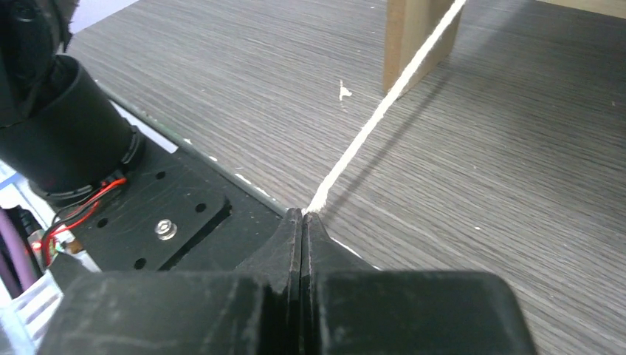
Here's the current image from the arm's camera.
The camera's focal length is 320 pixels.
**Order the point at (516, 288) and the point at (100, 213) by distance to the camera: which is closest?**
the point at (516, 288)

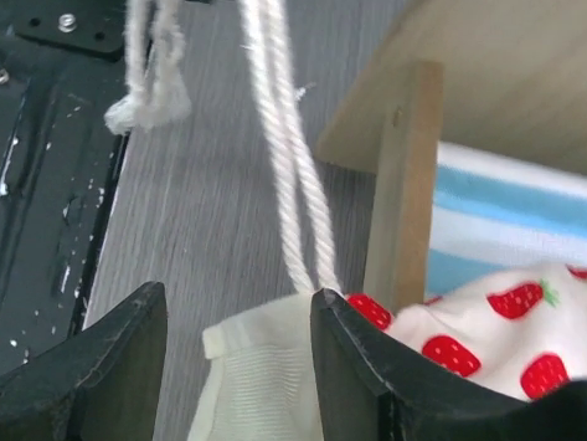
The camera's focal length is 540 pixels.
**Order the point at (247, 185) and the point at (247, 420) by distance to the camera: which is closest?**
the point at (247, 420)

